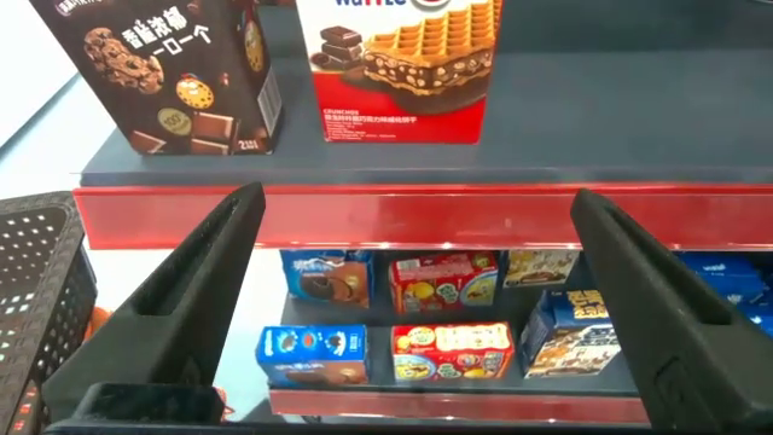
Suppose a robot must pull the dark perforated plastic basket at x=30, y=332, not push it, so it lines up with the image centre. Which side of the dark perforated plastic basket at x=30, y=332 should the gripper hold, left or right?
right
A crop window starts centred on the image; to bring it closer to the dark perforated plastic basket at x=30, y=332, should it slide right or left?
left
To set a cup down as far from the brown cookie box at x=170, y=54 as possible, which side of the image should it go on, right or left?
right
